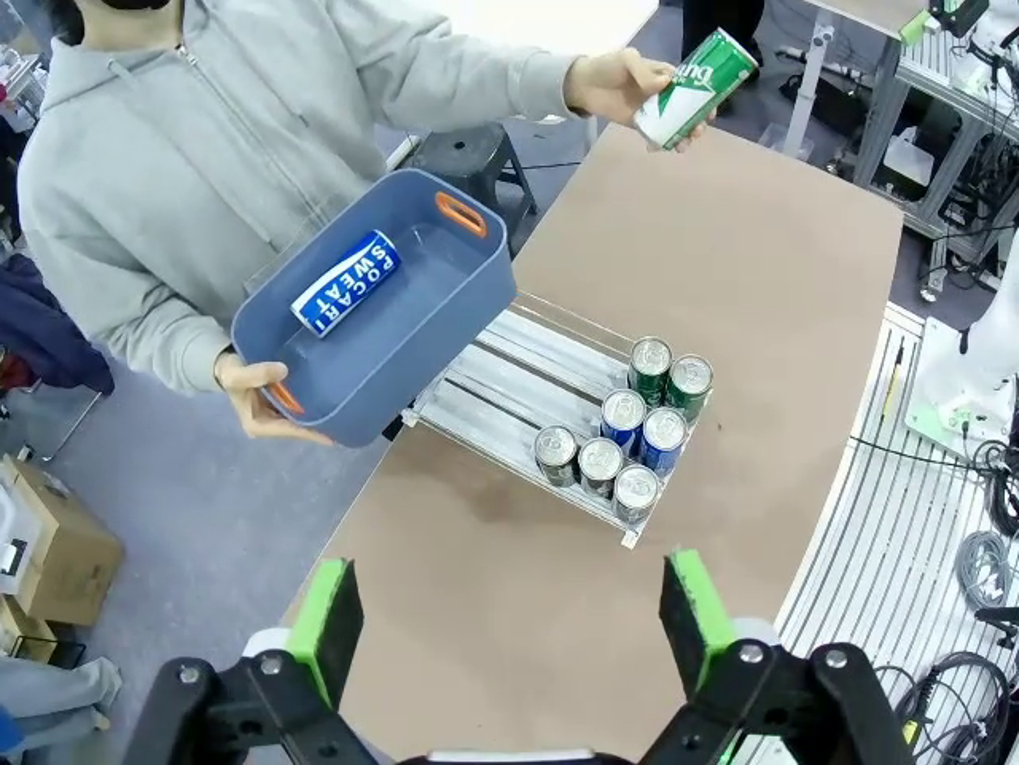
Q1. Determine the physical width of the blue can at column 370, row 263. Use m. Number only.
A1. 0.056

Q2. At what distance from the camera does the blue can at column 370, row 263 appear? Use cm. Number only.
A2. 69.8

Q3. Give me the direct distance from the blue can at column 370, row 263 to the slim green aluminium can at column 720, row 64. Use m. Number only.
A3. 0.472

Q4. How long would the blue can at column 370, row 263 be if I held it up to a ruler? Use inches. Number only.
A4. 6.0

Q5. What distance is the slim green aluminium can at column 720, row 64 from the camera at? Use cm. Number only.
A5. 47.6

